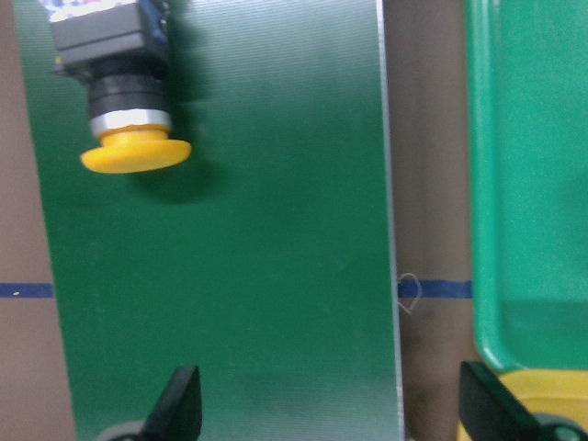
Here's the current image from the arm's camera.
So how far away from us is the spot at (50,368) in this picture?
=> 10.9 in
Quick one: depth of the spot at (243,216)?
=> 6.9 in
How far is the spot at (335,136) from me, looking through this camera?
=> 6.5 in
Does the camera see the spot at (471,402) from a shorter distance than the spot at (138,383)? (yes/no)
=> Yes
